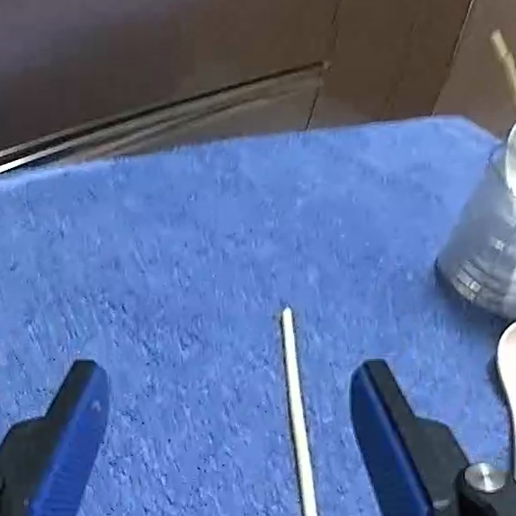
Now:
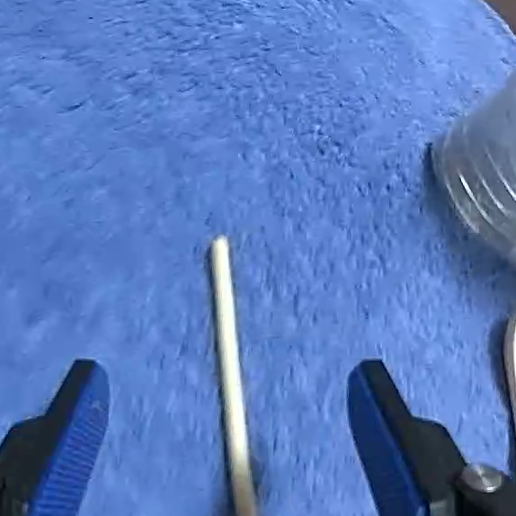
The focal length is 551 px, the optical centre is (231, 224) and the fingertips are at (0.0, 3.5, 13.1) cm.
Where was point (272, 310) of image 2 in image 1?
[319, 346]
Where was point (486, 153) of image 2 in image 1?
[466, 240]
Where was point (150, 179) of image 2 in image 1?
[246, 284]
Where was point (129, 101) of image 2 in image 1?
[233, 247]
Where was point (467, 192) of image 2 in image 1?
[463, 274]
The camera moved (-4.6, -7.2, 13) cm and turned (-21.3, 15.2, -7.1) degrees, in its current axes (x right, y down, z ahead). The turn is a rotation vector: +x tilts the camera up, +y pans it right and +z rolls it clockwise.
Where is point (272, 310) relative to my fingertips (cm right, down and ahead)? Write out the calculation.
In image 1: (319, 346)
Lens distortion: small
Without the rotation = (319, 346) rotated by (21.3, -15.2, 7.1) degrees = (168, 138)
Disparity in y = 138 - 310 = -172 px
Pixels from centre = 138 - 224 = -86 px
Depth = (focal length * move down - pixels from centre * move ahead) / disparity = (551 * (-7.2) - (-86) * 13) / (-172) = (-3967.2 - (-1118)) / (-172) = -2849.2 / (-172) = 16.6 cm
Right of the camera = (x - centre x) * depth / focal length = (272 - 231) * 16.6 / 551 = 1.2 cm
Down from the camera = (y - centre y) * depth / focal length = (310 - 224) * 16.6 / 551 = 2.6 cm
From the fingertips = (right, down, depth) - fingertips = (1.2, 2.6, 16.6) - (0.0, 3.5, 13.1) = (1.2, -0.9, 3.5) cm
Would the fingertips close on that exact spot? no
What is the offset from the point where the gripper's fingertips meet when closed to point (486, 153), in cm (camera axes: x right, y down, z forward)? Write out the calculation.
In image 1: (466, 240)
Lens distortion: significant, but it mostly cancels in the depth
Without the rotation = (466, 240) rotated by (21.3, -15.2, 7.1) degrees = (323, 54)
Disparity in x = 323 - 486 = -163 px
Pixels from centre = 323 - 231 = 92 px
Depth = (focal length * move right - pixels from centre * move ahead) / disparity = (551 * (-4.6) - 92 * 13) / (-163) = (-2534.6 - 1196) / (-163) = -3730.6 / (-163) = 22.9 cm
Right of the camera: about 11.6 cm
Down from the camera: about -3.2 cm
From the fingertips = (right, down, depth) - fingertips = (11.6, -3.2, 22.9) - (0.0, 3.5, 13.1) = (11.6, -6.7, 9.8) cm
Would the fingertips close on that exact spot? no
